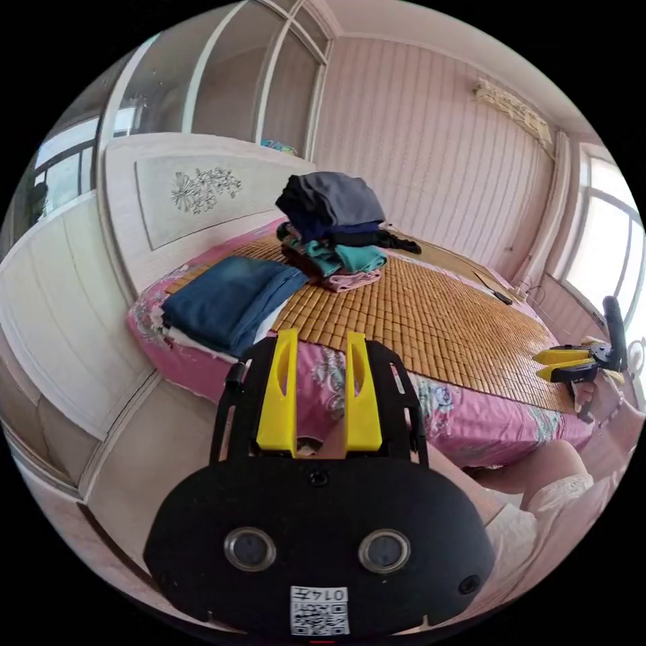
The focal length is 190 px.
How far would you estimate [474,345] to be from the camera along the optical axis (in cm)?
51.5

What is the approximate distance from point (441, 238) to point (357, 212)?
182.2 centimetres

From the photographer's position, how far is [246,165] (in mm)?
764

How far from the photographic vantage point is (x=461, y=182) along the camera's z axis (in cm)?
130.5

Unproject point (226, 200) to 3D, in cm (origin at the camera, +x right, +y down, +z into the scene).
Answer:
(-49.8, -64.5, 74.2)

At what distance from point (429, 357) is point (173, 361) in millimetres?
771

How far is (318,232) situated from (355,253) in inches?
5.01

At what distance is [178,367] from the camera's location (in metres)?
0.51

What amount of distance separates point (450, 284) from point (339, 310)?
760mm

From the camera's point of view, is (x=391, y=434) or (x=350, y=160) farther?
(x=350, y=160)

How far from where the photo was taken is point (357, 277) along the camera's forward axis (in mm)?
655

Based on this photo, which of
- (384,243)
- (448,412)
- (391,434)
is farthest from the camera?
(384,243)

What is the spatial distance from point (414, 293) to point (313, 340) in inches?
19.99

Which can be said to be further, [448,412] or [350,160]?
[350,160]

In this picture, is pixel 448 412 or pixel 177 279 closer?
pixel 448 412

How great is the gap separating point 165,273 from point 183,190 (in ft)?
1.13

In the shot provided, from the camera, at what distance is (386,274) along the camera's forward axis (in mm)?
790

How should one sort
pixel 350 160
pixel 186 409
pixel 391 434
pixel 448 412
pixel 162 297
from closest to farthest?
pixel 391 434 → pixel 448 412 → pixel 162 297 → pixel 186 409 → pixel 350 160

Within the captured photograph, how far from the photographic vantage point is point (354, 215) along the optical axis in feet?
1.72

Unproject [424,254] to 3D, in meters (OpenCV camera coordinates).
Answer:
(0.781, -0.597, 1.322)

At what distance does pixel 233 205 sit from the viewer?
0.81 meters

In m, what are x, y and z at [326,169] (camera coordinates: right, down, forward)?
(0.008, -1.757, 1.648)

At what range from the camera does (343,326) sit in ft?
1.56
